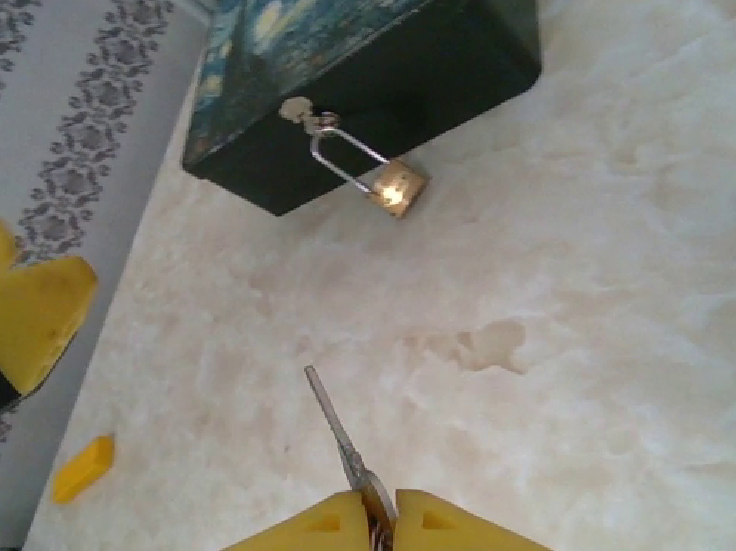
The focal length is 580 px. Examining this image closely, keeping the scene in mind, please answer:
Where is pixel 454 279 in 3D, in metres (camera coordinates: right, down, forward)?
(0.048, 0.003, 0.321)

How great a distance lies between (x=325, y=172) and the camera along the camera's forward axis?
16.24 inches

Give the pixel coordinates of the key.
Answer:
(333,417)

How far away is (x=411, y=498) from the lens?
85 millimetres

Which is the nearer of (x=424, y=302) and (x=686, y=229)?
(x=686, y=229)

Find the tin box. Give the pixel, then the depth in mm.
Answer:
(384,36), 302 mm

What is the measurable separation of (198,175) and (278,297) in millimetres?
105

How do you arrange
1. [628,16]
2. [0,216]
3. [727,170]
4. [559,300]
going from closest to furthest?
[727,170] < [559,300] < [628,16] < [0,216]

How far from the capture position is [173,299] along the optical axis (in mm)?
553

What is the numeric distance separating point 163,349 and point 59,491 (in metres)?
0.182

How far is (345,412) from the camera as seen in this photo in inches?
13.46

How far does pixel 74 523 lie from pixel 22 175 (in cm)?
38.7

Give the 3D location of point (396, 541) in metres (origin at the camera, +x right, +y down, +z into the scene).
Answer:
(0.004, 0.034, 0.073)

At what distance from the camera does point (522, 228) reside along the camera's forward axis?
0.302 meters

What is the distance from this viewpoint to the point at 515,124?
0.331 meters

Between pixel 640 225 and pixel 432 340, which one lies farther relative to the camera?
pixel 432 340

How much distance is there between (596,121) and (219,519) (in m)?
0.338

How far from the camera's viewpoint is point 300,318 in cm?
40.5

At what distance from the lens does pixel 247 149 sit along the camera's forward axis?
392 millimetres
